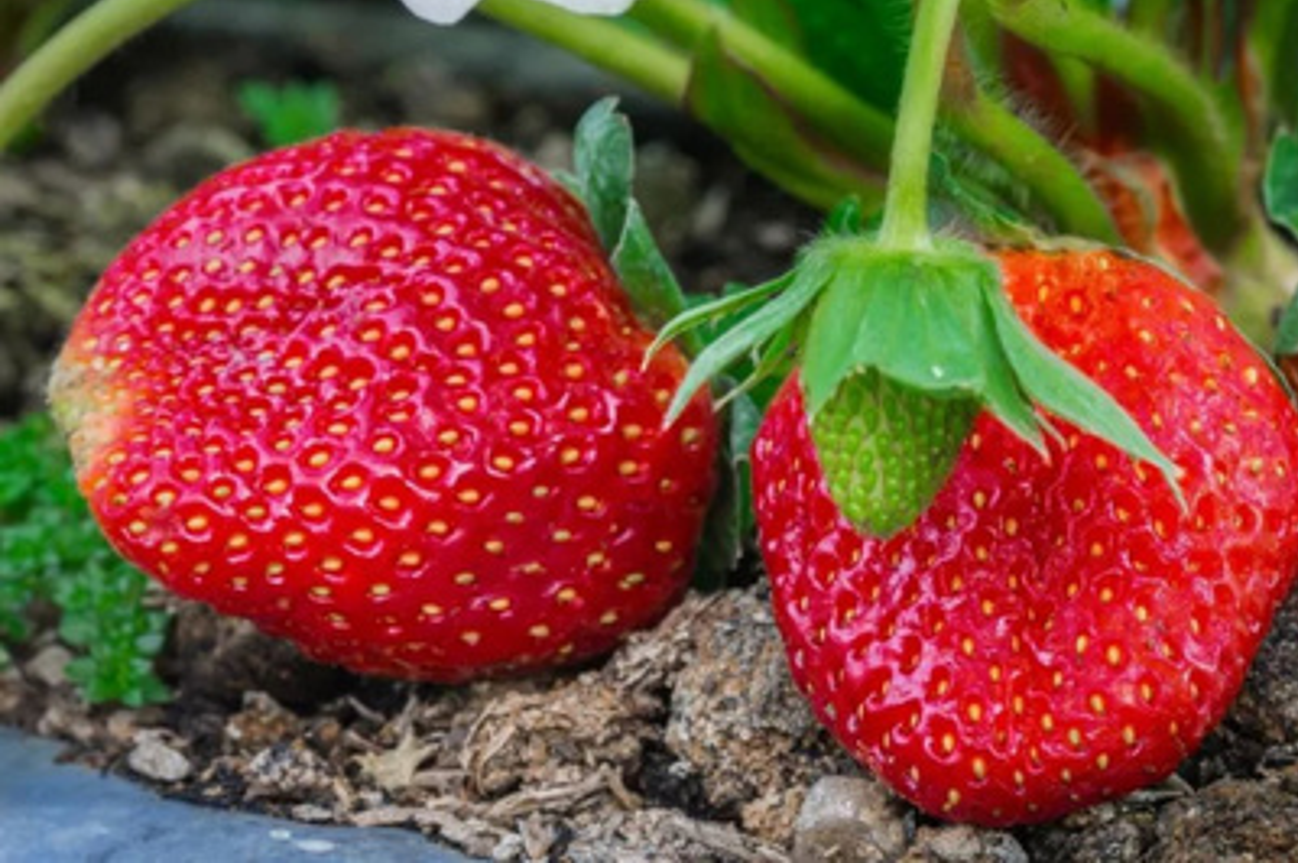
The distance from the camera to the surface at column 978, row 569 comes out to 24.3 cm.
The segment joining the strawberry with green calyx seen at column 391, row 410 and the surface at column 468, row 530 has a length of 0.9 cm.
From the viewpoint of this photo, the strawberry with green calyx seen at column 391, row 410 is 25.6 cm away.
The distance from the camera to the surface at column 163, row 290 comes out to 26.6 cm.
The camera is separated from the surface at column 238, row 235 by 26.6 cm.
